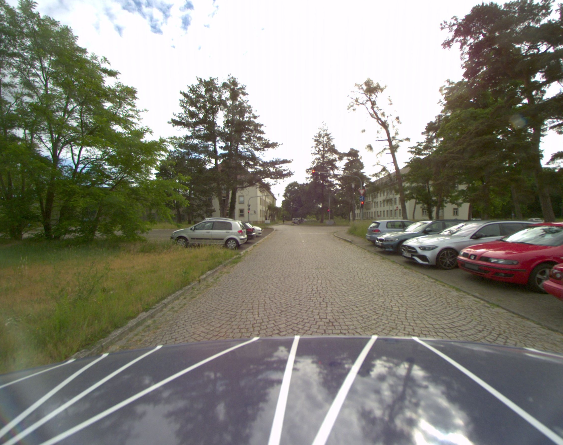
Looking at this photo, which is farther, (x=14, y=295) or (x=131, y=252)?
(x=131, y=252)

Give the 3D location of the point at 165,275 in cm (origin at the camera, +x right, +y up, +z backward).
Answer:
(-303, -141, -631)

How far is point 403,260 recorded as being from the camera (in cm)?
791

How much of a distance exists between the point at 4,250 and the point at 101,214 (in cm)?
295

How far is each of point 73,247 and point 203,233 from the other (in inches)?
188

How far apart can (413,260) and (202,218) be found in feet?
197

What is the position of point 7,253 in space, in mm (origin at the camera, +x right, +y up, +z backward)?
(-9616, -1089, -8840)

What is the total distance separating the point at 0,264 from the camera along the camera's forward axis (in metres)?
7.44

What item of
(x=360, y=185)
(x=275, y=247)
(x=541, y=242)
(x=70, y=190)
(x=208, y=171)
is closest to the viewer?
(x=541, y=242)

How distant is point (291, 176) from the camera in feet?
103

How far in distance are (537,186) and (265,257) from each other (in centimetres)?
1679

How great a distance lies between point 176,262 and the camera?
754 centimetres

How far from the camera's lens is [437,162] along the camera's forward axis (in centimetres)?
1232

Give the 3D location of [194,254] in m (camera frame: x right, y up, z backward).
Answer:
(-3.21, -1.22, -8.86)

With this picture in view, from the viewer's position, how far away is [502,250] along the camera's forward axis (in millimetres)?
5166

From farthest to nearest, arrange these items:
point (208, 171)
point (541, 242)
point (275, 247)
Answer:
point (208, 171) > point (275, 247) > point (541, 242)

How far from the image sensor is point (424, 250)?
682cm

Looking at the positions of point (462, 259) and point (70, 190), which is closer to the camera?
point (462, 259)

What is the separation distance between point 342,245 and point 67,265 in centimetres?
1213

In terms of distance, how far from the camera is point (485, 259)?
4.93 m

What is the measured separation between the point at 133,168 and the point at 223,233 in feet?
15.2

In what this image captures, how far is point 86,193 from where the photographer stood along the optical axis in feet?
29.8

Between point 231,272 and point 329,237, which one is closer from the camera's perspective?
point 231,272
